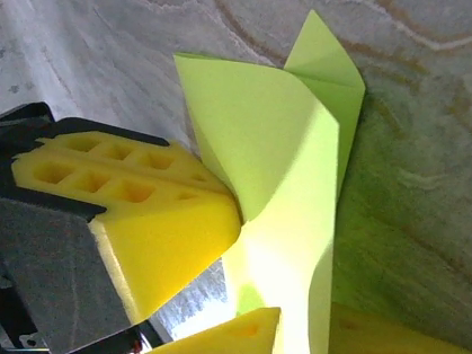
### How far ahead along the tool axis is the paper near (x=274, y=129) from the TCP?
20 mm

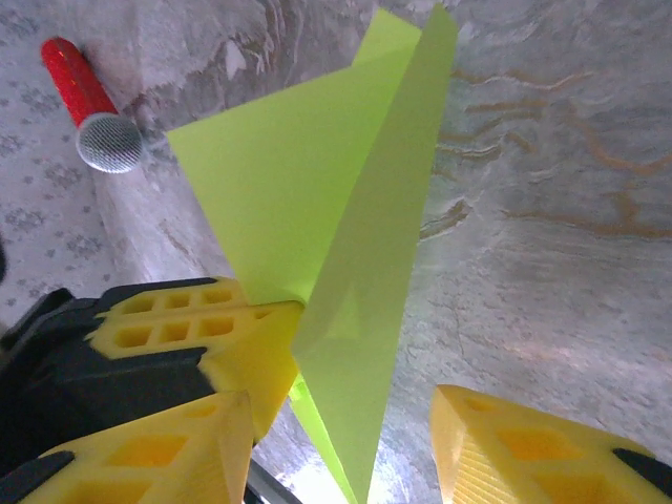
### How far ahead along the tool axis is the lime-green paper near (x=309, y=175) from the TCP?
43 mm

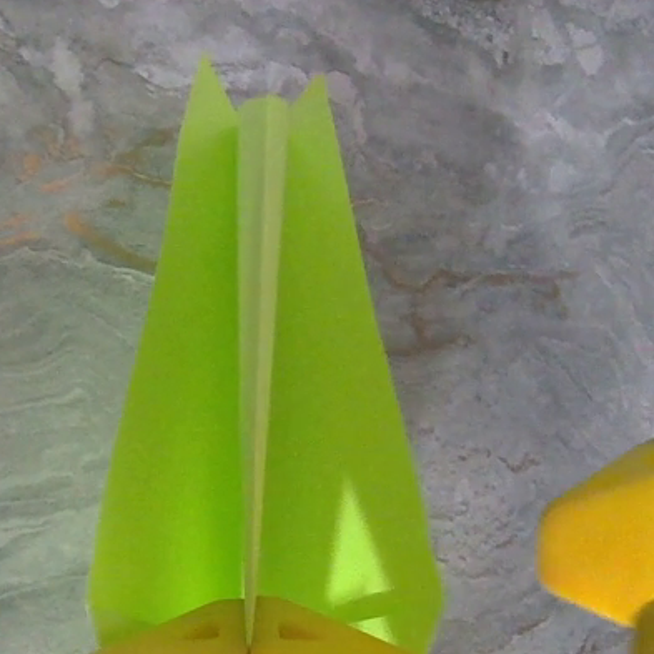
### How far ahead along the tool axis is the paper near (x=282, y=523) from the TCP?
16 mm

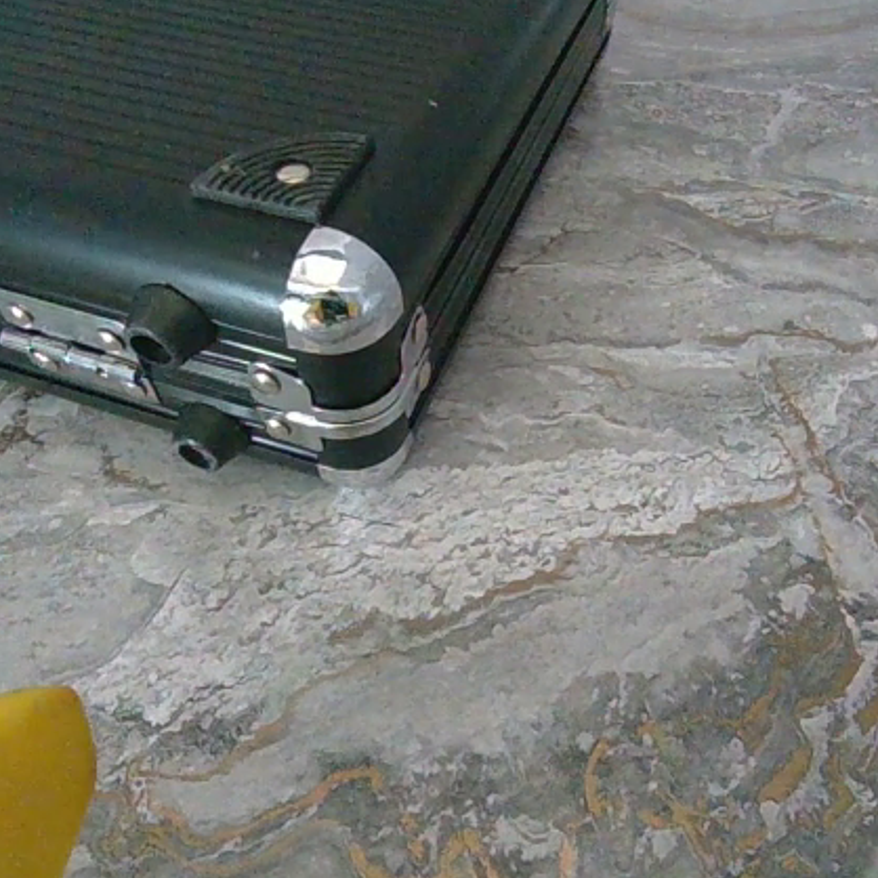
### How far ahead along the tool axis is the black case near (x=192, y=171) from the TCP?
83 mm

